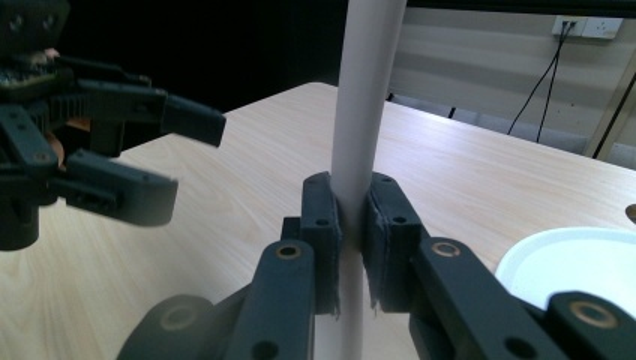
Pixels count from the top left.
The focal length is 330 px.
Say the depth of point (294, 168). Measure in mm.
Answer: 406 millimetres
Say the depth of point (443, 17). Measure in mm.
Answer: 1367 millimetres
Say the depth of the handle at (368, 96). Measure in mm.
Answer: 74 millimetres
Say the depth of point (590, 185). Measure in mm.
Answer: 342 millimetres
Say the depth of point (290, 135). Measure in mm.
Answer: 482 millimetres
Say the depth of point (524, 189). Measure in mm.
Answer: 344 millimetres
